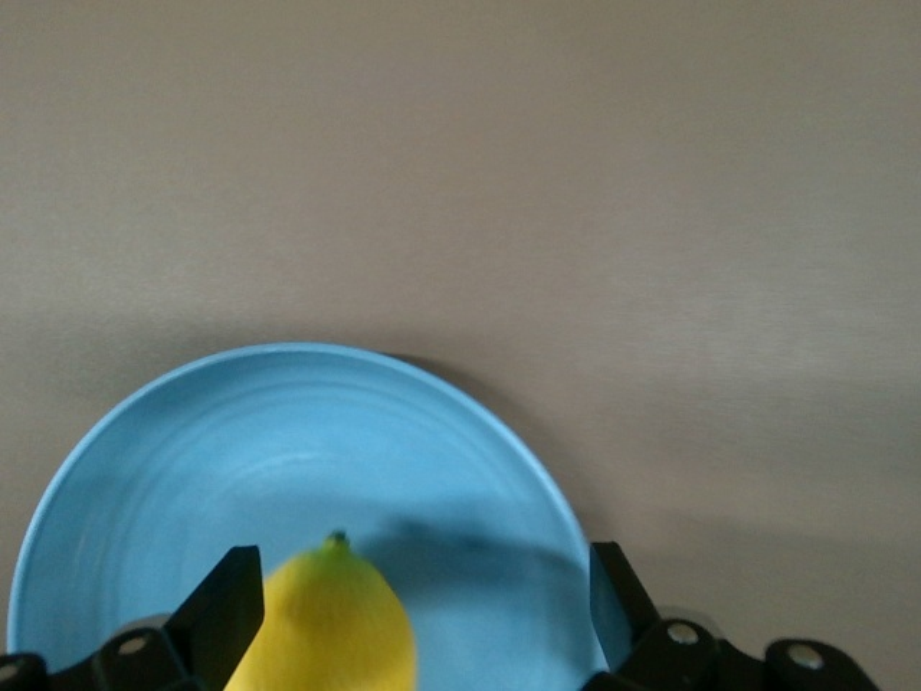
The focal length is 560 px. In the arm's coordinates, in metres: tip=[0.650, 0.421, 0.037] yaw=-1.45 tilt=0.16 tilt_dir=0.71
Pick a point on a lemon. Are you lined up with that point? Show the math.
Lemon: pixel (337, 632)
Where the gripper would land: (438, 525)
Gap right in the picture: about -0.026 m
Gap up in the picture: about -0.023 m
Picture right, in the arm's axes = (cos(yaw), sin(yaw)) = (cos(-1.45), sin(-1.45)) = (0.121, -0.993)
Picture up, in the arm's axes = (-sin(yaw), cos(yaw)) = (0.993, 0.121)
Move = gap right * picture right + gap up * picture up = -0.026 * (0.121, -0.993) + (-0.023) * (0.993, 0.121) = (-0.026, 0.023) m
Goal = tip + move = (0.650, 0.421) + (-0.026, 0.023) = (0.624, 0.444) m
Length of the move = sqrt((-0.026)^2 + 0.023^2) = 0.035 m
Lined up (within 0.02 m)? 0.035 >= 0.02, so no
